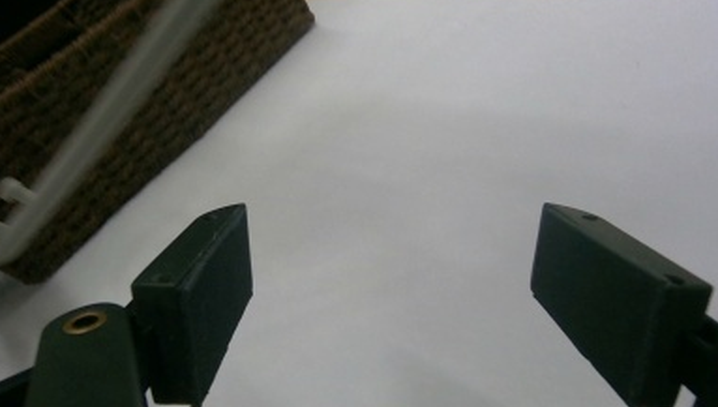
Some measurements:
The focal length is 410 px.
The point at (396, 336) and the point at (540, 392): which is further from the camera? The point at (396, 336)
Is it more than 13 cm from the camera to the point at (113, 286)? Yep
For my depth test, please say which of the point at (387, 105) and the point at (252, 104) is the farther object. The point at (252, 104)
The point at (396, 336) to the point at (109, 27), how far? 31.3 cm
